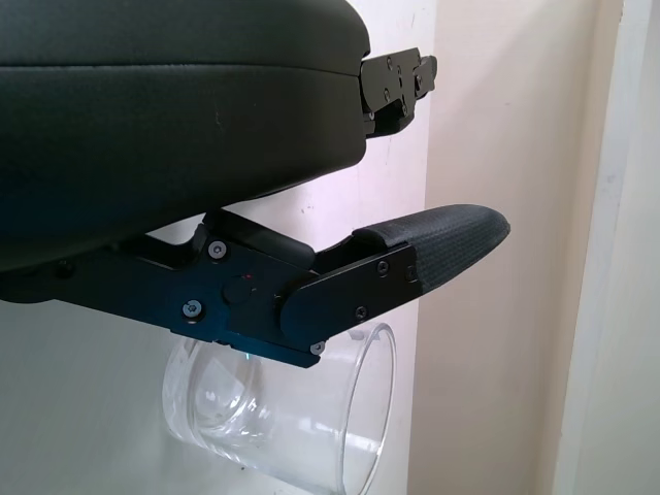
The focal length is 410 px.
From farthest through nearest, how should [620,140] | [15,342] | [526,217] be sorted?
[526,217] → [620,140] → [15,342]

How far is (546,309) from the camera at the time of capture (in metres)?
0.35

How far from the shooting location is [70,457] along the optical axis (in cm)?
10.4

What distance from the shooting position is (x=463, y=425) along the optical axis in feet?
1.36

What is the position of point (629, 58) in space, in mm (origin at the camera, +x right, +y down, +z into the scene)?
(180, -111, 240)

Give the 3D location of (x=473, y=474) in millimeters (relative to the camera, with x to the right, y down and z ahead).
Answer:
(150, 240, 416)

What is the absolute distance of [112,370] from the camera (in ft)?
0.37

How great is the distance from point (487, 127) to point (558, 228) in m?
0.11

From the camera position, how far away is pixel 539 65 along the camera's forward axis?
1.065 feet

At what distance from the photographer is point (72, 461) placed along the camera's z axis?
0.344 ft

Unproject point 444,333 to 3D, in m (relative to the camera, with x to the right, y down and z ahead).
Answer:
(0.117, 0.091, 0.407)

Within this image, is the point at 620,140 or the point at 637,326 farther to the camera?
the point at 637,326

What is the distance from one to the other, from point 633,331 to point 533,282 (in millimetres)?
105

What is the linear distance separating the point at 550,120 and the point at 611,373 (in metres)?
0.24

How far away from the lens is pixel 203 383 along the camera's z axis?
139 mm

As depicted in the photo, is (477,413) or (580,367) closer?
(580,367)

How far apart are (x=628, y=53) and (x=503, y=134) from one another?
0.377 feet

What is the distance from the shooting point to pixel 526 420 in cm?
37.7

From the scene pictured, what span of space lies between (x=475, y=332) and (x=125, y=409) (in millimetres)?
341

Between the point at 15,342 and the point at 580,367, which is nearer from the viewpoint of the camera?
the point at 15,342

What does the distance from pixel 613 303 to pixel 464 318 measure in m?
0.13

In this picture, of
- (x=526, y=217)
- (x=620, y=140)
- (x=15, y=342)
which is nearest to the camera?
(x=15, y=342)

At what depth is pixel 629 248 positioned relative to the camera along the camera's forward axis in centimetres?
35.0
